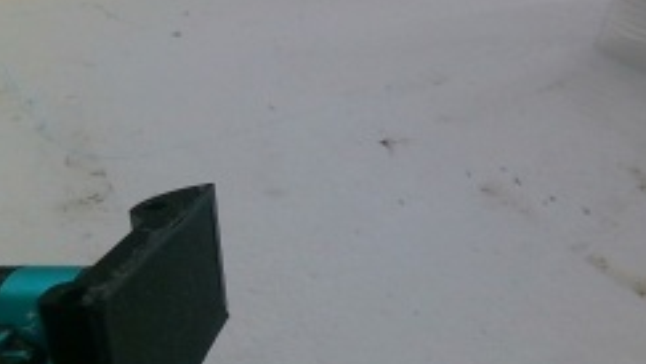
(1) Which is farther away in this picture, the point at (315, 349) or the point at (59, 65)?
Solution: point at (59, 65)
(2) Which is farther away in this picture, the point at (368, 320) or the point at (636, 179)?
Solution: point at (636, 179)
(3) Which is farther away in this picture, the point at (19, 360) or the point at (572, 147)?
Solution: point at (572, 147)
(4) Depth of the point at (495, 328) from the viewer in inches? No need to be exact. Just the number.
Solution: 7
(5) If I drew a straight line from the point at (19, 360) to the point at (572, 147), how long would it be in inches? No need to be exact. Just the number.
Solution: 10
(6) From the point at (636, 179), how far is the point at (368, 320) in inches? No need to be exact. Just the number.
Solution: 6
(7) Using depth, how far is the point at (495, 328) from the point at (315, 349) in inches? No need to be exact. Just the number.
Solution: 2
